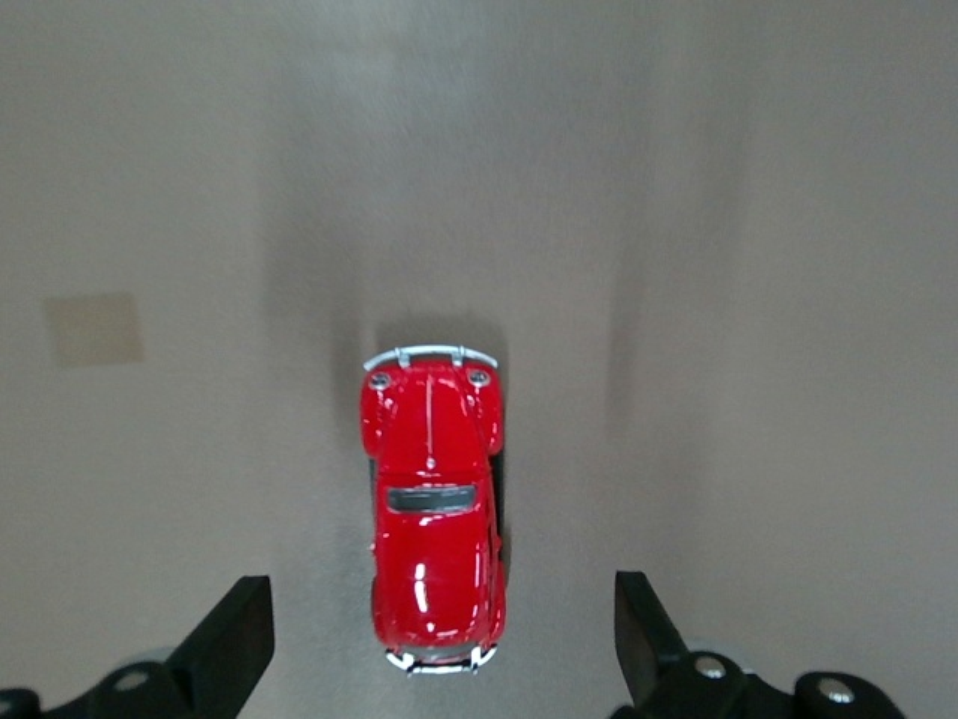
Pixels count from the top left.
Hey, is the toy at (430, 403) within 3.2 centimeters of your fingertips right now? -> No.
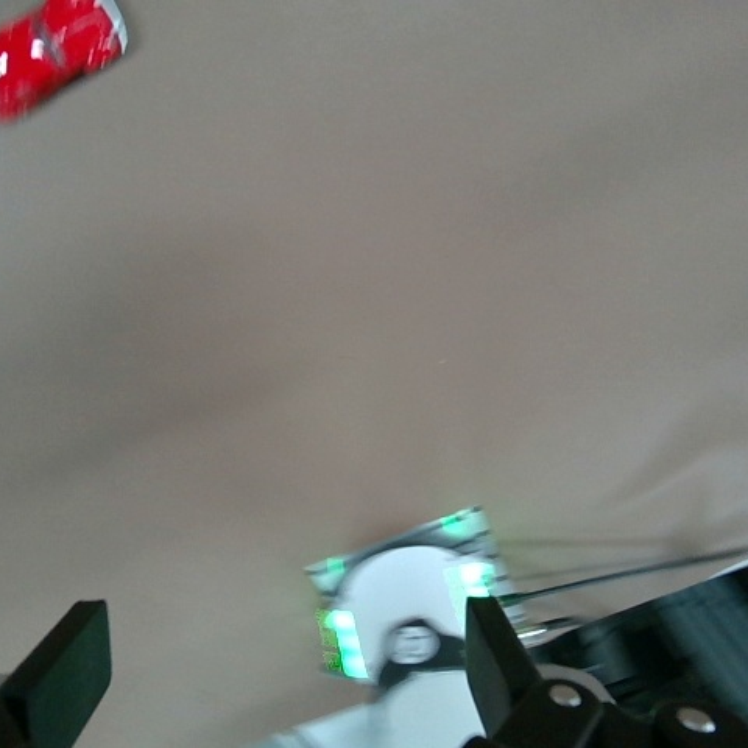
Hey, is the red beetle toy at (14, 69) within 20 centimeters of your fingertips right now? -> No.
